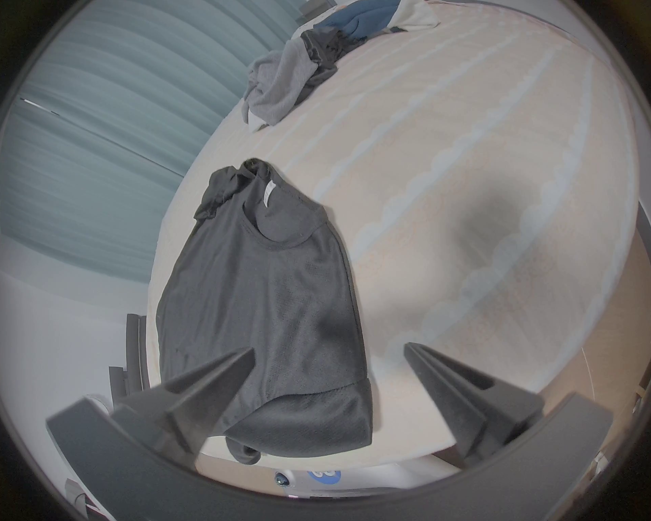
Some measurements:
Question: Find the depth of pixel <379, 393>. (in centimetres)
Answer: Close to 9.7 cm.

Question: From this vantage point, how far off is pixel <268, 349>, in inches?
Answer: Close to 5.9 in.

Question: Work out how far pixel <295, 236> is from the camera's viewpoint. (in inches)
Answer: The depth is 6.7 in.

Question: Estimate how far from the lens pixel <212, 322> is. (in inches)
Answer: 8.3 in or so.

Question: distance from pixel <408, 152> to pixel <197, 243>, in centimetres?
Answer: 39.0 cm

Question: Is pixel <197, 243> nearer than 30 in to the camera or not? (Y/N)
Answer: Y

